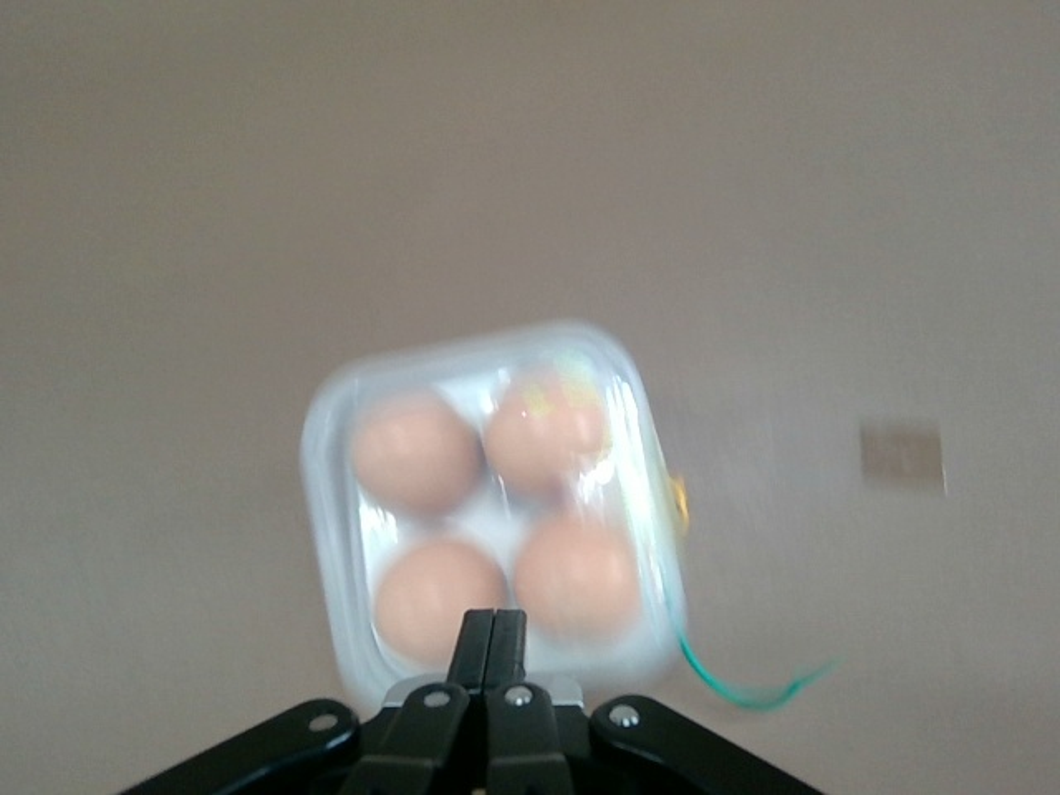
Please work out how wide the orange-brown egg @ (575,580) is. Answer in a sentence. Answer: The breadth of the orange-brown egg @ (575,580) is about 3.6 cm.
